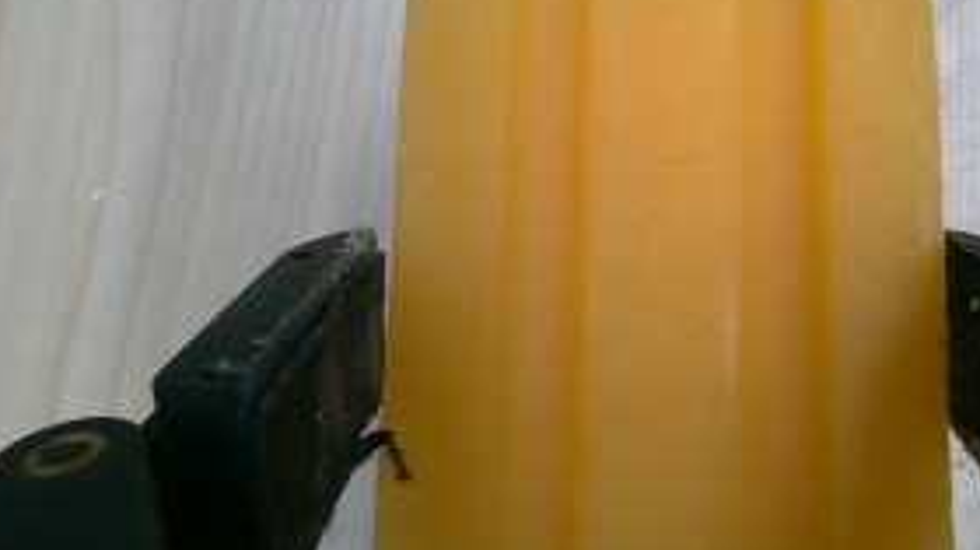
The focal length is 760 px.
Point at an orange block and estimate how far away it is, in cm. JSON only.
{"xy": [670, 282], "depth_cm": 9.6}
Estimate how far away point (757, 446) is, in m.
0.094
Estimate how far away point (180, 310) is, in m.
0.185
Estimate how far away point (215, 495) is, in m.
0.066
